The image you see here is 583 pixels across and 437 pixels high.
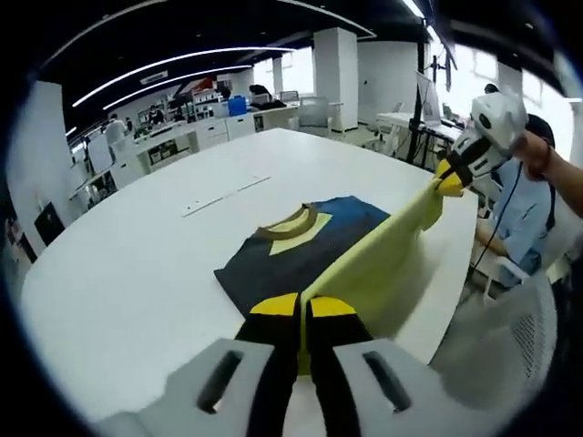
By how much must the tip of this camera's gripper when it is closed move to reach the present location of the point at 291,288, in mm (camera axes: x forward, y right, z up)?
(149, -10, -61)

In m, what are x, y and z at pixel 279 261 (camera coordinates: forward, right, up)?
(0.314, -0.035, -0.080)

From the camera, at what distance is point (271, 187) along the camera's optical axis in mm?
532

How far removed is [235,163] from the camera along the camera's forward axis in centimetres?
71.1

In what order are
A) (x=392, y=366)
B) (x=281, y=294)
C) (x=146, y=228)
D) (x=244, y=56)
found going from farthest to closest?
(x=244, y=56) > (x=146, y=228) > (x=281, y=294) > (x=392, y=366)

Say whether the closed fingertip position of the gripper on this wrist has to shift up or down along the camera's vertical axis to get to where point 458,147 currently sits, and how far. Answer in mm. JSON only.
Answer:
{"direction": "up", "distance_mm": 153}

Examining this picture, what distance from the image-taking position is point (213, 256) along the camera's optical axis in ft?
1.097

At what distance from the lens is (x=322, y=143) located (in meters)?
0.857

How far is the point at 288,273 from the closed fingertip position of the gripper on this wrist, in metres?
0.177

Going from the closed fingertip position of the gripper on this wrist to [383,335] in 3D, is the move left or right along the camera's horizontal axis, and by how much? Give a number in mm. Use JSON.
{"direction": "right", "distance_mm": 114}

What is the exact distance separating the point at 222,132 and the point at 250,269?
231.9 cm

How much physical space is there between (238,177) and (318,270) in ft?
1.417

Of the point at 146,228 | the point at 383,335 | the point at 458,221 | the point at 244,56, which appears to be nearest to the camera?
the point at 383,335

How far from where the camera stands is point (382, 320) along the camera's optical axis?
0.717ft

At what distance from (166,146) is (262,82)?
4135 mm

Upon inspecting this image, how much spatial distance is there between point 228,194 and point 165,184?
368 mm

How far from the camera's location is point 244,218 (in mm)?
423

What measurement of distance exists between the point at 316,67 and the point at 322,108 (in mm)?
2280

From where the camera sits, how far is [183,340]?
0.645 ft

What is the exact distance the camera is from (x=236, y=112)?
7.531 ft

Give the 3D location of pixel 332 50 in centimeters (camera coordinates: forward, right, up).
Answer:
(319.4, 75.5, 376.4)

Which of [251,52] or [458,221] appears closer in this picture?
[458,221]

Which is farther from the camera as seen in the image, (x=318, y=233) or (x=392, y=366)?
(x=318, y=233)

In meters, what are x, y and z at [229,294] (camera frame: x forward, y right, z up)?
(0.261, -0.109, -0.123)

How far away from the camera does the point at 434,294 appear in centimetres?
23.3

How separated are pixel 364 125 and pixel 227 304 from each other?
219.03 inches

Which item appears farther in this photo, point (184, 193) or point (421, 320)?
point (184, 193)
